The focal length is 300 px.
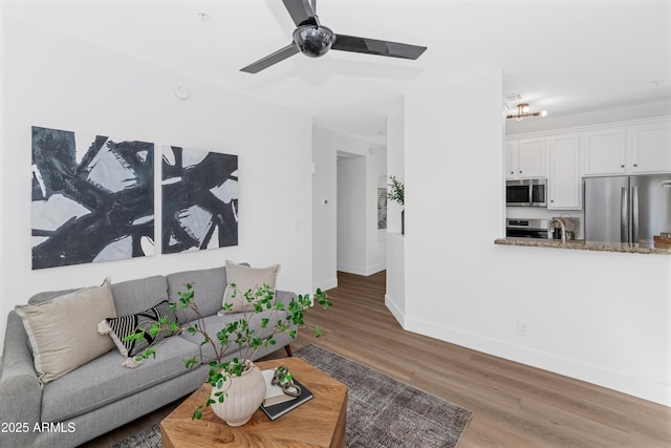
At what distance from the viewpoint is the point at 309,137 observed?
164 inches

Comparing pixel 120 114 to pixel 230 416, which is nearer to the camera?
pixel 230 416

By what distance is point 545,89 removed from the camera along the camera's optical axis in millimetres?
3219

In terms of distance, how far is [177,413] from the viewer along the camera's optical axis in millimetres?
1342

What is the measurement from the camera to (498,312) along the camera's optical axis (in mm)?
2830

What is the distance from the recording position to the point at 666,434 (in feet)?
5.98

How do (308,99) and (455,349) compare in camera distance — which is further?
(308,99)

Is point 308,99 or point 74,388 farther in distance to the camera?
point 308,99

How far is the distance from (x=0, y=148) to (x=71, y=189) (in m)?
0.42

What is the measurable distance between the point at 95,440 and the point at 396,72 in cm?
355

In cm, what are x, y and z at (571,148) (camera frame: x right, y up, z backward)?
(333, 106, -423)

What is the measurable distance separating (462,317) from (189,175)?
3.05 metres

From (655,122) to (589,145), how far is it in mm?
649

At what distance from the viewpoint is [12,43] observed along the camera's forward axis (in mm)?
1998

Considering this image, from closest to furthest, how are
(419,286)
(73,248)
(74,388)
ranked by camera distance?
1. (74,388)
2. (73,248)
3. (419,286)

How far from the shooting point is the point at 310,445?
3.91 ft

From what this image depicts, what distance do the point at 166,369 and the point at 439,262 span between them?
8.43 feet

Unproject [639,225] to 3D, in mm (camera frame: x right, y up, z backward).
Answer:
(3790, -13, -3750)

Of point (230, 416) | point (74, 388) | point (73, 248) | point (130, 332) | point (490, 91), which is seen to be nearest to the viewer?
point (230, 416)

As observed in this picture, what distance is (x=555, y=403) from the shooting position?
212cm

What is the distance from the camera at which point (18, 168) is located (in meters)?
2.02

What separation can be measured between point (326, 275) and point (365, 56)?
343 centimetres

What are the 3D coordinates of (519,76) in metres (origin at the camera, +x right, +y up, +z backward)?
(1.77, 1.42, -2.89)
